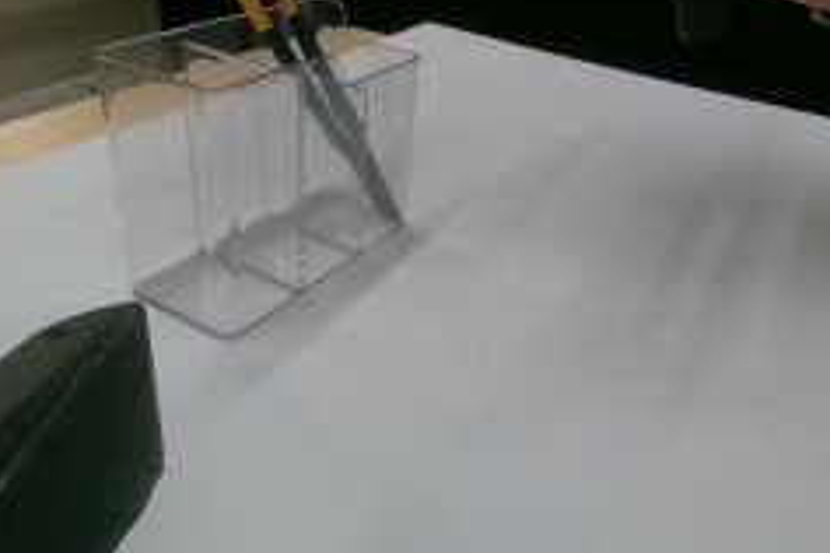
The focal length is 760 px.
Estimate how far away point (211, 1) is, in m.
1.357
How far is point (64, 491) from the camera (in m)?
0.068
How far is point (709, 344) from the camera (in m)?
0.319
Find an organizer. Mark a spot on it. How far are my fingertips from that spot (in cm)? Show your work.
Where the fingertips would meet: pixel (492, 334), depth ≈ 11.4 cm
Organizer: pixel (260, 148), depth ≈ 26.6 cm
Forward = object depth - fingertip depth = 26.6 - 11.4 = 15.2 cm
Right of the fingertips ≈ -6.8 cm
Down from the fingertips ≈ -5.5 cm
Straight-line distance = √(forward² + right² + down²) = √(15.2² + (-6.8)² + (-5.5)²) = 17.5 cm
